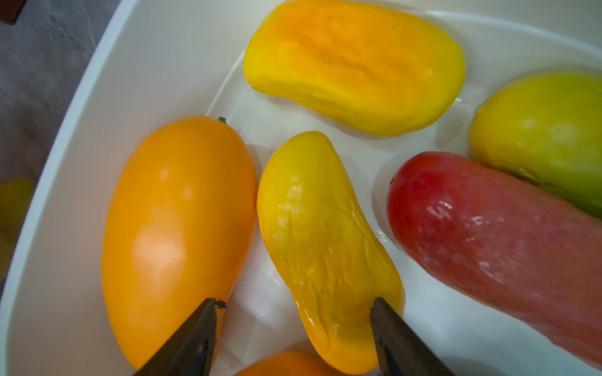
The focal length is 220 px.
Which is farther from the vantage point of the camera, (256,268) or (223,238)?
(256,268)

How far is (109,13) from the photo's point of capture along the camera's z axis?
20.3 cm

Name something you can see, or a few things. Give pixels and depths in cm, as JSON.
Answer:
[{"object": "red mango", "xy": [495, 248], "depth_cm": 9.6}, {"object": "small yellow mango", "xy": [326, 251], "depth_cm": 10.6}, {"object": "large orange mango", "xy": [176, 231], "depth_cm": 10.8}]

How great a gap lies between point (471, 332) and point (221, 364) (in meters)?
0.168

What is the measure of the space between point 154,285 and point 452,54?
182mm

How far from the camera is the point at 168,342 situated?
6.7 centimetres

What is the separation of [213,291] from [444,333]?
0.463 ft

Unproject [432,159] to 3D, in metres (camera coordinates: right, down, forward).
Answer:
(0.067, -0.014, 0.115)

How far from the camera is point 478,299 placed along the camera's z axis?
108 millimetres

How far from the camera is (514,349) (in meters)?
0.130

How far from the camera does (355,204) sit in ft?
0.371

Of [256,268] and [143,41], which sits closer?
[143,41]

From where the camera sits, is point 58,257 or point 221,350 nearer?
point 58,257

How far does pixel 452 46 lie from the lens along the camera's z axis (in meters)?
0.108

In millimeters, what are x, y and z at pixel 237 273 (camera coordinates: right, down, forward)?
(-38, 47, 130)

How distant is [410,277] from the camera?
0.144 metres

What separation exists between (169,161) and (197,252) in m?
0.045

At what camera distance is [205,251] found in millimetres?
114
